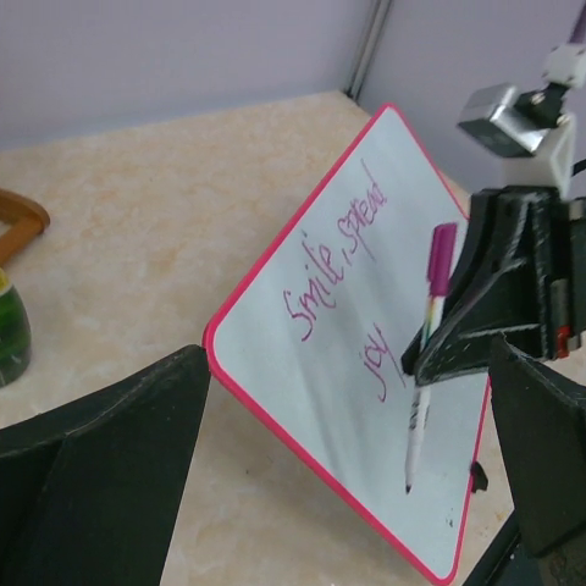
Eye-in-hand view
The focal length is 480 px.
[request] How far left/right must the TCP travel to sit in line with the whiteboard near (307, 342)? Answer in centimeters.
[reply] Lining my fingers up with the whiteboard near (307, 342) takes a sideways move of 2.7cm to the left.
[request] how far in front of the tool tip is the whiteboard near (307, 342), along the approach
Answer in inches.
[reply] Moving straight along its axis, the tool tip reaches the level of the whiteboard near (307, 342) after 4.5in.
